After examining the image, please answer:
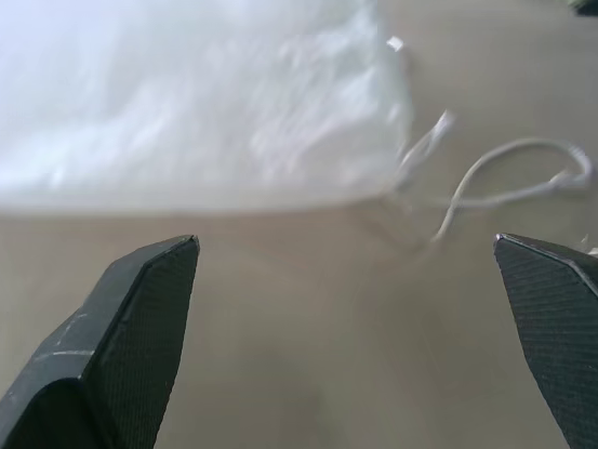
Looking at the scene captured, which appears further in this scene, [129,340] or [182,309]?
[182,309]

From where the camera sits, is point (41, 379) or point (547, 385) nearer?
point (41, 379)

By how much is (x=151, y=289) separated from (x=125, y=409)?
19mm

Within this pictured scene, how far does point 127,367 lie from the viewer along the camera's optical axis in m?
0.064

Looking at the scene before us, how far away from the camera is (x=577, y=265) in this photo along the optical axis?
0.243ft

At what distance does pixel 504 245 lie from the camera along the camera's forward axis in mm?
101

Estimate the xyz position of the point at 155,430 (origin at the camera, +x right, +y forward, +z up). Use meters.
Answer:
(-0.026, 0.076, -0.037)

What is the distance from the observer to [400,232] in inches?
6.76

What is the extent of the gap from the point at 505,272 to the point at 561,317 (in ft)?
0.082

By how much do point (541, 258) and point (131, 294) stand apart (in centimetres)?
7.7

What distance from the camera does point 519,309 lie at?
0.092 metres

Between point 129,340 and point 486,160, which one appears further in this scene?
point 486,160

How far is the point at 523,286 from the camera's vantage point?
9.0 cm

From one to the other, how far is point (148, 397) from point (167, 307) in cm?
1.6

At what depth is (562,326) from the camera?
75 millimetres

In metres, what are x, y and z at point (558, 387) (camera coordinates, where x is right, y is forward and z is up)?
(0.047, 0.075, -0.030)

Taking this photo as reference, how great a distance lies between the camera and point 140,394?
0.222 feet
